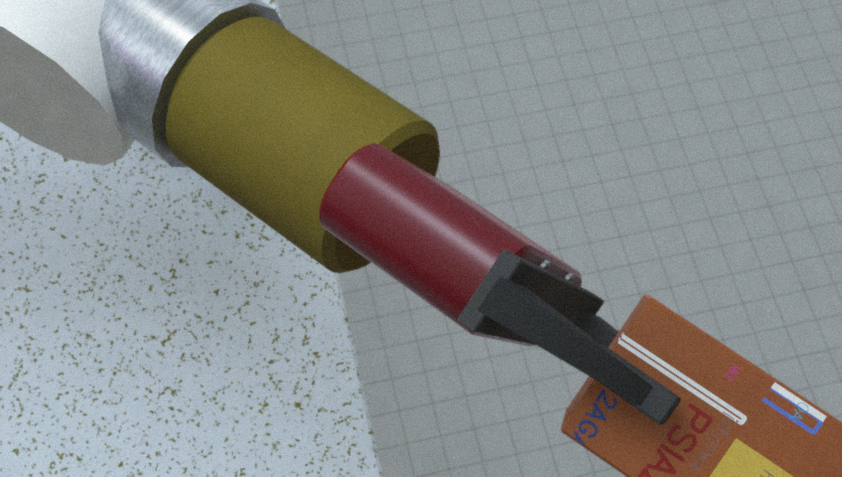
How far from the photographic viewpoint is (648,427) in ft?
0.99

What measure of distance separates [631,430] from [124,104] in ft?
0.66

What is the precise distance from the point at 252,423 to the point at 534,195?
106.1 centimetres

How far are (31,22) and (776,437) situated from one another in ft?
0.86

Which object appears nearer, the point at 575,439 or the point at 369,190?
the point at 575,439

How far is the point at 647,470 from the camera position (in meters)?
0.30

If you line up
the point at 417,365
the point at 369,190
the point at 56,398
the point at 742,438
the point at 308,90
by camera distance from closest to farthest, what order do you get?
the point at 742,438, the point at 369,190, the point at 308,90, the point at 56,398, the point at 417,365

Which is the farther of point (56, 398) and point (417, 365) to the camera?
point (417, 365)

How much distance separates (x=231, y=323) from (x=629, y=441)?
370mm

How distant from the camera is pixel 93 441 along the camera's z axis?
0.61 metres

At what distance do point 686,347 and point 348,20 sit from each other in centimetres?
151.2

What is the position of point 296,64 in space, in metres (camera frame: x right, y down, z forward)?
(-0.040, -0.056, 0.371)

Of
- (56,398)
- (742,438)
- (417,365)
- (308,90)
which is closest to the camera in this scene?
(742,438)

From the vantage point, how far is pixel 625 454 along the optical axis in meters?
0.30

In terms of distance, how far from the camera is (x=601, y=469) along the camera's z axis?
4.783ft

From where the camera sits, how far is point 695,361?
0.30m

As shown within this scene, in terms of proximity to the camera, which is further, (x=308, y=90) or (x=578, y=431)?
(x=308, y=90)

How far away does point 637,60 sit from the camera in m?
1.74

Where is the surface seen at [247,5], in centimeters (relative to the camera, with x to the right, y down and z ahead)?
(-5.8, -7.9, 38.7)

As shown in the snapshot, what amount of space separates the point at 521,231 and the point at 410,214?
1.29 m

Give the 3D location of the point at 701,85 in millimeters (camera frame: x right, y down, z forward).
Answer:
(420, -228, 1719)

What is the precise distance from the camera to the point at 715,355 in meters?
0.30

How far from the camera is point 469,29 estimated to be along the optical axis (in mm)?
1756
